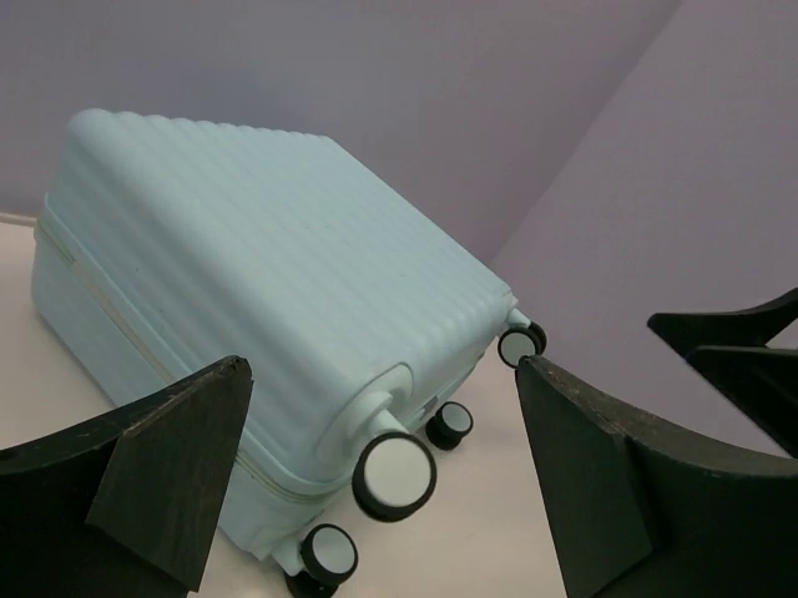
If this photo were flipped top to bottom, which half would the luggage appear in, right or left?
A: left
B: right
A
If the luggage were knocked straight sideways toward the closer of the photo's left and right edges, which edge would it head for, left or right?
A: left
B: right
A
